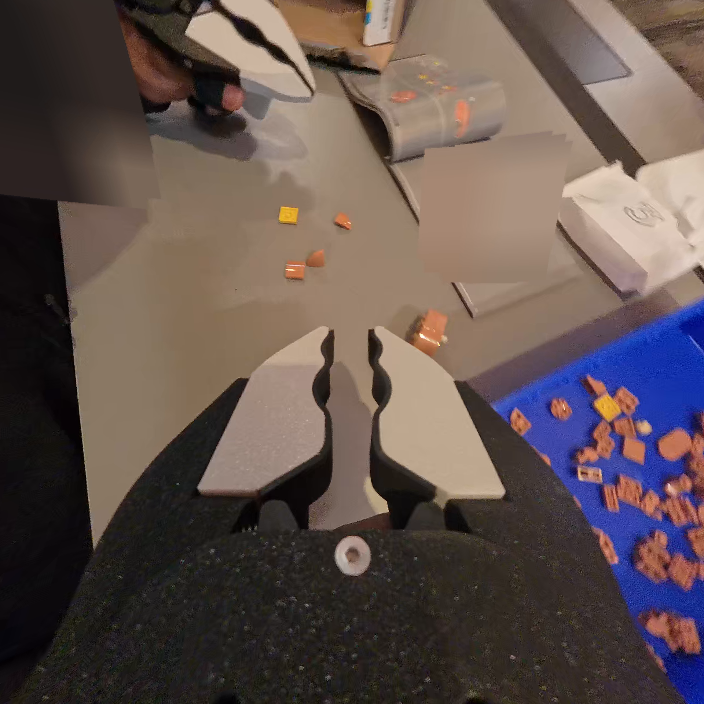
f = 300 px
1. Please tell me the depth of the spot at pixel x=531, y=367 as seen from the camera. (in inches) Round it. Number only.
10
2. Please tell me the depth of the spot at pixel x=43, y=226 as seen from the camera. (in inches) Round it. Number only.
10
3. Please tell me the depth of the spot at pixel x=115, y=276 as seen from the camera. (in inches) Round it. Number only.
10
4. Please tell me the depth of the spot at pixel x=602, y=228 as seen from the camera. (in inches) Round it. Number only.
11
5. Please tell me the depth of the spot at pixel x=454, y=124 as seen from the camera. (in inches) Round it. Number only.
11
